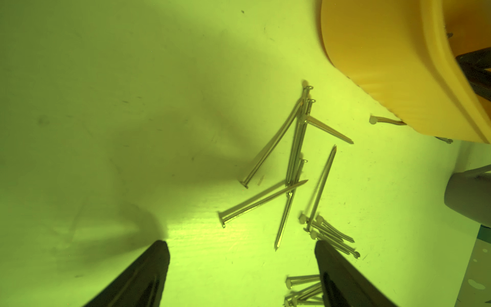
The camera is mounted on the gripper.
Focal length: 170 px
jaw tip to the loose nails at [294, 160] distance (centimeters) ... 7
